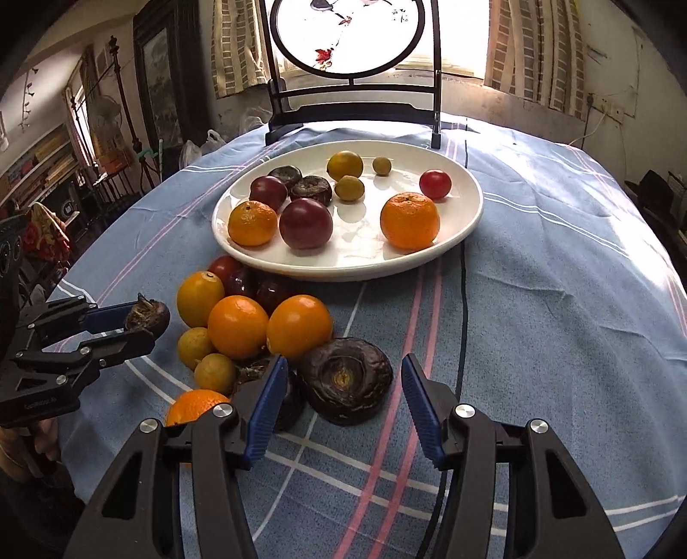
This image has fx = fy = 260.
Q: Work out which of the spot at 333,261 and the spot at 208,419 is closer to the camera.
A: The spot at 208,419
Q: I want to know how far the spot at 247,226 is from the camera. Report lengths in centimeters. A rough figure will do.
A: 20 cm
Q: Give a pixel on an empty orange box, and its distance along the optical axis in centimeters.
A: Not in this picture
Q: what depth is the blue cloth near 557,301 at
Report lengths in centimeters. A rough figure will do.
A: 15 cm
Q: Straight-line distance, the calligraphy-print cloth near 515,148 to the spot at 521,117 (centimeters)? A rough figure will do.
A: Calligraphy-print cloth not visible
